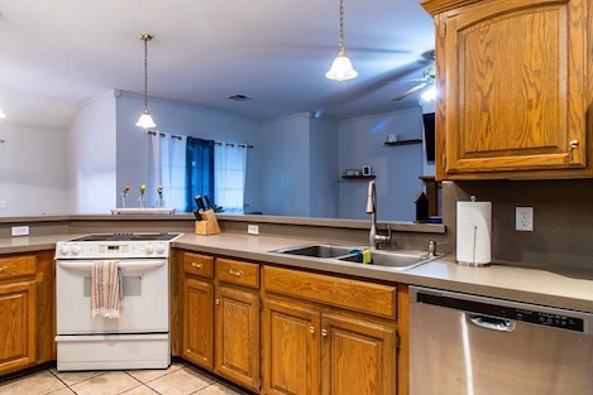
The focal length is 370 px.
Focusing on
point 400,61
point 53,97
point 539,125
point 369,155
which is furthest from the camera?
point 369,155

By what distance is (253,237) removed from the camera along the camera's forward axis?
287 cm

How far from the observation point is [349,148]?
676 cm

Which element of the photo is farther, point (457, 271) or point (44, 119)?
point (44, 119)

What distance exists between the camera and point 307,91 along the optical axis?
5083mm

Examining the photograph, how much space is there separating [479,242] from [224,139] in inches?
199

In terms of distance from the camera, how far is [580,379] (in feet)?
3.99

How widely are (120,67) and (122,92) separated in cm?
90

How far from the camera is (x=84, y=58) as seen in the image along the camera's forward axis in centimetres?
378

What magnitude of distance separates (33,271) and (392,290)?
2301 mm

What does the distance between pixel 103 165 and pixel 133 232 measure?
2.32m

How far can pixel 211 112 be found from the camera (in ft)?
19.6

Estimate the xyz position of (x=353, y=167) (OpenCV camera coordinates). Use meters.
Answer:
(0.99, -0.53, 6.71)

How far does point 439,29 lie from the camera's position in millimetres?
1824

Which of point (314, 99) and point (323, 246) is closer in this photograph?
point (323, 246)

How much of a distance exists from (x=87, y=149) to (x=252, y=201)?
8.90 ft

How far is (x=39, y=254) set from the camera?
2.43 meters

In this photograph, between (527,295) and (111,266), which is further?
(111,266)

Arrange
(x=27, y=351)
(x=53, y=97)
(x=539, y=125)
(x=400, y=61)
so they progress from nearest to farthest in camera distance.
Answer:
1. (x=539, y=125)
2. (x=27, y=351)
3. (x=400, y=61)
4. (x=53, y=97)

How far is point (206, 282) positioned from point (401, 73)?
3.34 m

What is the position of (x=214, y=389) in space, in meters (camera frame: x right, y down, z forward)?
(-0.52, 1.22, 2.31)

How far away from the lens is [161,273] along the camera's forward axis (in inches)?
99.4

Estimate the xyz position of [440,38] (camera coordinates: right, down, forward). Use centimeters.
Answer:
(67, -74, 181)
